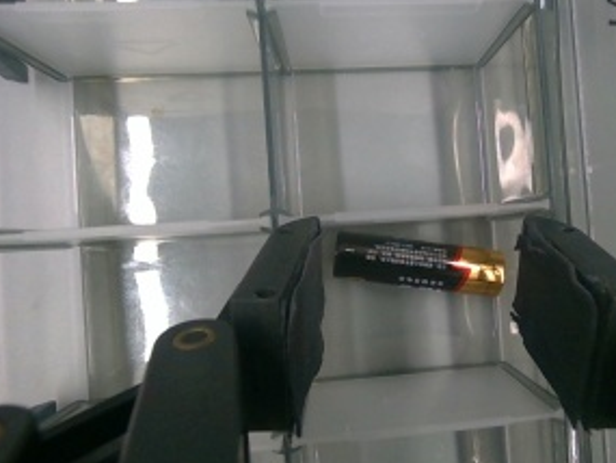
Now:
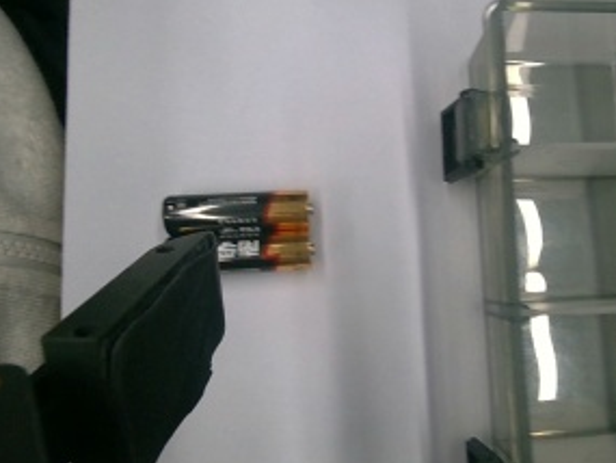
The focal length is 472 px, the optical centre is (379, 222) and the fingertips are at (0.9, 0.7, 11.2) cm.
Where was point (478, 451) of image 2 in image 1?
[43, 413]
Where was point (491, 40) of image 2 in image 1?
out of view
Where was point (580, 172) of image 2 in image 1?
[197, 64]
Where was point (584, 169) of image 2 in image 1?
[196, 59]
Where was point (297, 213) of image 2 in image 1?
out of view
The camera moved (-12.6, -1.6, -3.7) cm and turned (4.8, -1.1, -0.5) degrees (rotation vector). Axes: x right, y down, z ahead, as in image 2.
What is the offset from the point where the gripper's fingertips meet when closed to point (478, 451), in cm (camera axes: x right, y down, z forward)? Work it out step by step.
Same point in image 1: (43, 413)
Lens distortion: small
Without the rotation = (43, 413) rotated by (-4.8, 1.1, 0.5) degrees = (42, 455)
Shift in x = 42 - 478 = -436 px
Pixels from centre = 42 - 379 = -337 px
Depth = (focal length * move right - pixels from centre * move ahead) / shift = (472 * (-12.6) - (-337) * (-3.7)) / (-436) = (-5947.2 - 1246.9) / (-436) = -7194.1 / (-436) = 16.5 cm
Right of the camera = (x - centre x) * depth / focal length = (478 - 379) * 16.5 / 472 = 3.5 cm
Down from the camera = (y - centre y) * depth / focal length = (451 - 222) * 16.5 / 472 = 8.0 cm
Offset = (right, down, depth) - fingertips = (3.5, 8.0, 16.5) - (0.9, 0.7, 11.2) = (2.6, 7.3, 5.3) cm
If I closed now, would that point be between the fingertips? no
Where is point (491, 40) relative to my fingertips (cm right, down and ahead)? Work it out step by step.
Same point in image 1: out of view, so can't triangulate
Estimated depth ≈ 14.5 cm
Right of the camera = (x - centre x) * depth / focal length = (491 - 379) * 14.5 / 472 = 3.4 cm
Down from the camera = (y - centre y) * depth / focal length = (40 - 222) * 14.5 / 472 = -5.6 cm
Offset = (right, down, depth) - fingertips = (3.4, -5.6, 14.5) - (0.9, 0.7, 11.2) = (2.5, -6.3, 3.3) cm
If I closed now, would that point be between the fingertips? no
